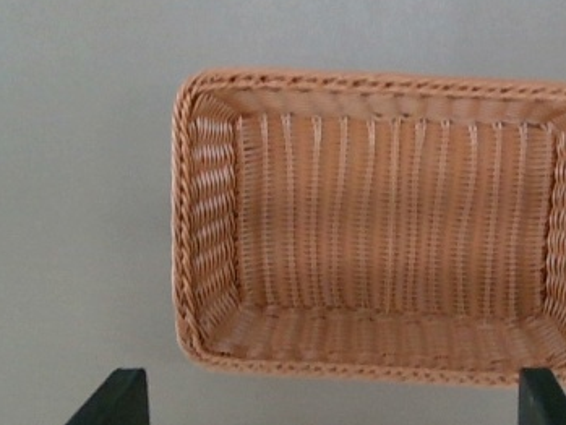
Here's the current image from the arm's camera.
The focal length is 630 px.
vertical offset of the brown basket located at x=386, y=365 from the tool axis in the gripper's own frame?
Down: 0.143 m
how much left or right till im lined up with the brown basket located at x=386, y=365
Right: 0.019 m
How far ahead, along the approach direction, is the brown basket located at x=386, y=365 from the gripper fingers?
0.326 m
